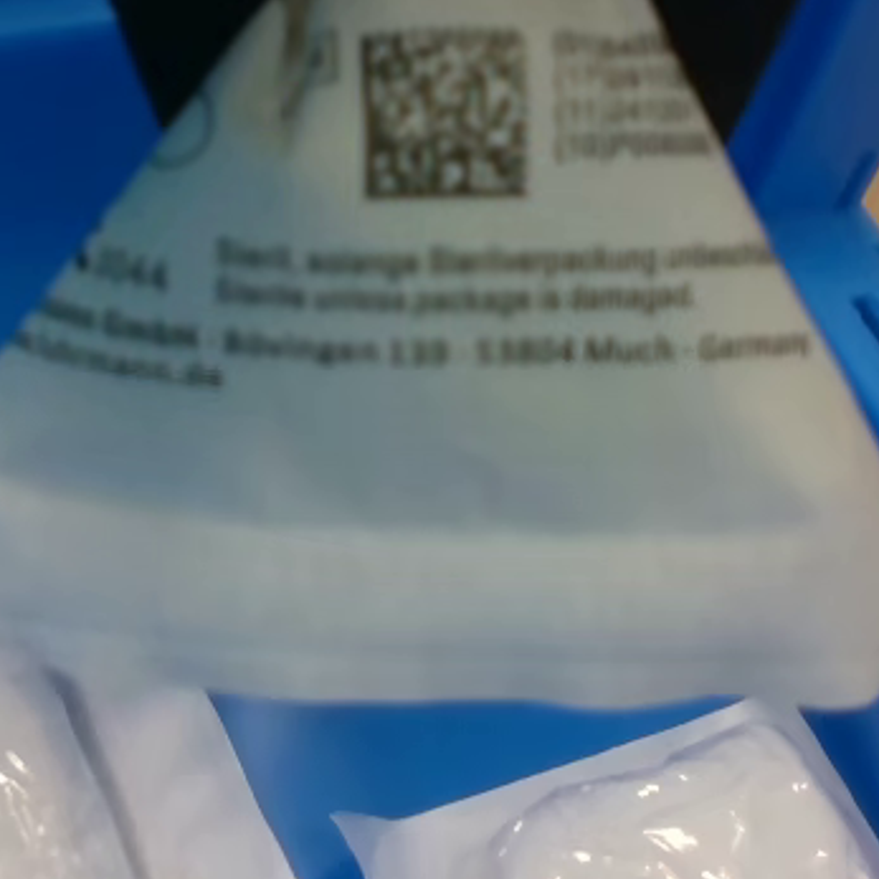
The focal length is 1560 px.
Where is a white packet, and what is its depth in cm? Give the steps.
Location: (715, 824)
Endpoints: (338, 819), (862, 819)
Apparent size = 862 - 338 = 524 px
Real size: about 7.7 cm
Depth = focal length * real size / apparent size = 1560 * 7.7 / 524 = 22.9 cm
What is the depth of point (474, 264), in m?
0.091
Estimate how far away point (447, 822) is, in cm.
23.1
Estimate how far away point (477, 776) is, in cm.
24.3
